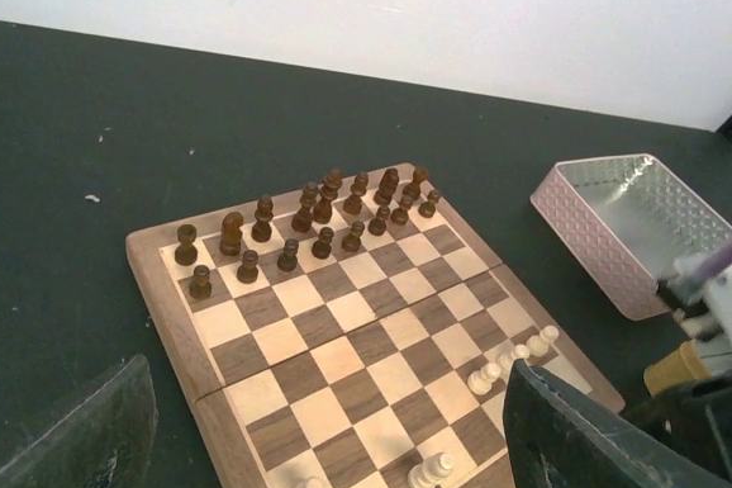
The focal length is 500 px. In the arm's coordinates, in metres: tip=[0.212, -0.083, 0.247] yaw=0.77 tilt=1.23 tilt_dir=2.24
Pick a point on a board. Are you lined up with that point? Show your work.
Board: pixel (340, 344)
Spot straight below the gripper: below the image
Gap right in the image ≈ 0.060 m
Gap up in the image ≈ 0.140 m
Image right, in the arm's axes = (cos(yaw), sin(yaw)) = (cos(0.77), sin(0.77)) = (0.718, 0.696)
Image up, in the arm's axes = (-sin(yaw), cos(yaw)) = (-0.696, 0.718)
Move = gap right × image right + gap up × image up = 0.060 × (0.718, 0.696) + 0.140 × (-0.696, 0.718) = (-0.054, 0.142) m
New position = tip + move = (0.212, -0.083) + (-0.054, 0.142) = (0.158, 0.059) m
Distance to move = √((-0.054)² + 0.142²) = 0.152 m
Lined up (within 0.02 m)? 0.152 ≥ 0.02, so no
